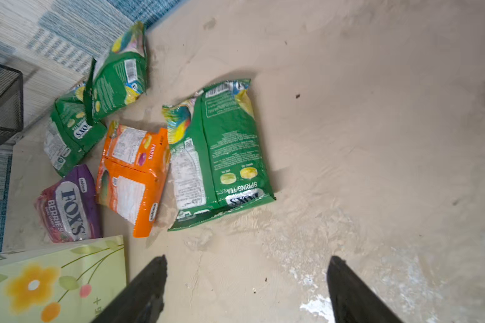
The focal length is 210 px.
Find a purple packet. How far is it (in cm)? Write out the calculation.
Location: (66, 207)
Edge pixels: (36, 208), (95, 200)
Size in pixels = sqrt((95 - 36)^2 + (208 - 200)^2) = 60 px
Actual size: about 9.7 cm
Distance from the camera = focal length * actual size / size in pixels = 210 * 9.7 / 60 = 33.9 cm
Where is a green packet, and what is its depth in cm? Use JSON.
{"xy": [218, 170], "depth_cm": 23.0}
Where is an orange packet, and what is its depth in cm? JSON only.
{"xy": [135, 160], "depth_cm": 30.0}
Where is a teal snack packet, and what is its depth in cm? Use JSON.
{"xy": [118, 81], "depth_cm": 35.2}
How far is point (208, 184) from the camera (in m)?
0.233
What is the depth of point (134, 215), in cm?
29.4
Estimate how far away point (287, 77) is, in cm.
24.2
